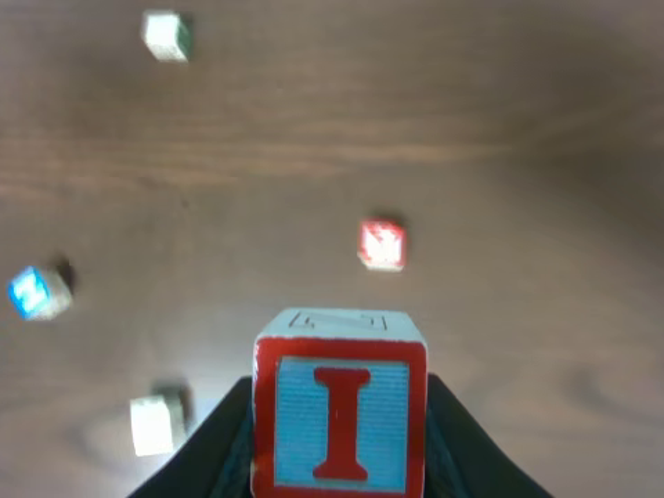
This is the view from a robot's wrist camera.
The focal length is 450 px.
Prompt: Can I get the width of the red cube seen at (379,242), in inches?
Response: 1.4 inches

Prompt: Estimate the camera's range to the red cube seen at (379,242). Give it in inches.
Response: 14.3 inches

